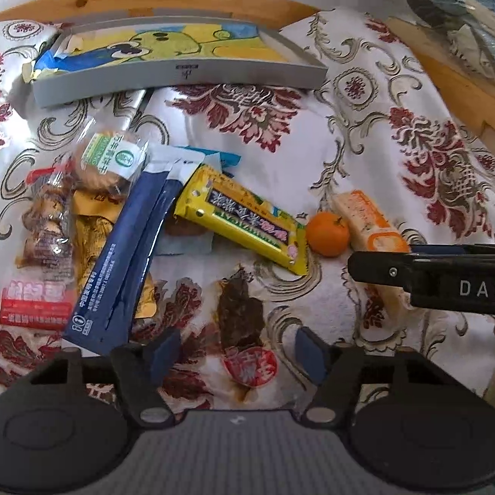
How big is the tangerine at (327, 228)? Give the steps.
Real size ≈ 3.7 cm
Opposite edges: (327, 211), (327, 257)
Size in pixels = 257 - 211 = 46 px
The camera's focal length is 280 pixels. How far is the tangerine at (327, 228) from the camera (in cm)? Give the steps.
Distance from the camera = focal length * real size / size in pixels = 280 * 3.7 / 46 = 22.5 cm
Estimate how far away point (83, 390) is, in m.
0.06
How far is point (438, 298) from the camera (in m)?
0.10
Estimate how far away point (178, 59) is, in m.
0.22
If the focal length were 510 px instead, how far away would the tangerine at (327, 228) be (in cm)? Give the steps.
Distance from the camera = focal length * real size / size in pixels = 510 * 3.7 / 46 = 41.0 cm
